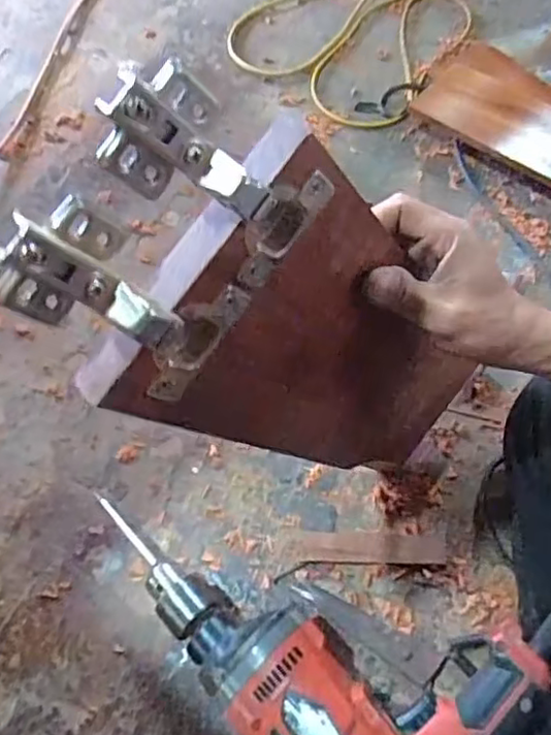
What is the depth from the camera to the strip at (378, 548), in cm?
59.6
